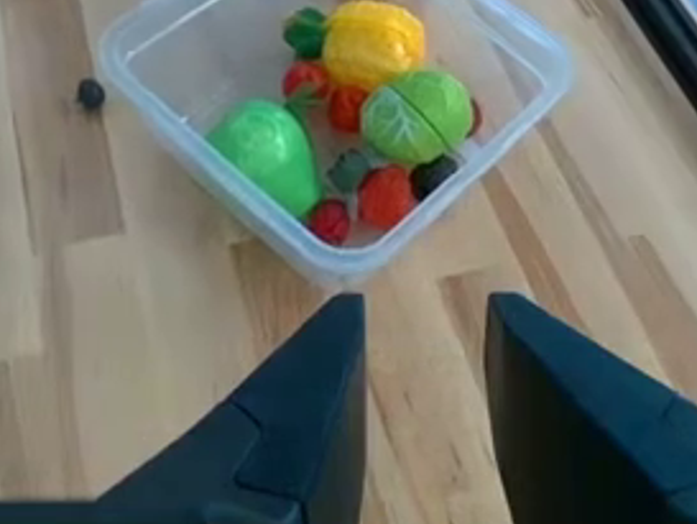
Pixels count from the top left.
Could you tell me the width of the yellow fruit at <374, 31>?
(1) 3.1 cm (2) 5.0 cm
(2) 5.0 cm

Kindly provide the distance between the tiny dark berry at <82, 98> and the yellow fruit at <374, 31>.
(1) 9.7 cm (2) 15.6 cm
(2) 15.6 cm

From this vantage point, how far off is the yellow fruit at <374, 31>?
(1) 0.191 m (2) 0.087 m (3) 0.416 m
(3) 0.416 m

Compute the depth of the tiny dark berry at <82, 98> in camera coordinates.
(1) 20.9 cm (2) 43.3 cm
(2) 43.3 cm

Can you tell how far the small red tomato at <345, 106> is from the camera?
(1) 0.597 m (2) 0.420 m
(2) 0.420 m

